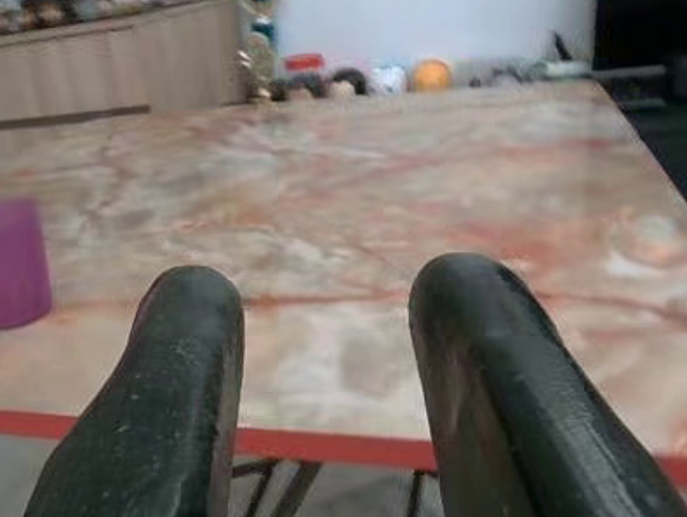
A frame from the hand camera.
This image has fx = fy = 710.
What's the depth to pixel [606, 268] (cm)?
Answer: 48.9 centimetres
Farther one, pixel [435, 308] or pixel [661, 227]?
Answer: pixel [661, 227]
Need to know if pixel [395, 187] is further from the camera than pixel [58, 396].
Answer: yes
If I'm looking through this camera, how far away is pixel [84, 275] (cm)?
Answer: 57.0 centimetres
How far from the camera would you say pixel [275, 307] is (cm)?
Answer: 48.2 centimetres
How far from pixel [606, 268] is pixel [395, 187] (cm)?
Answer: 25.7 centimetres
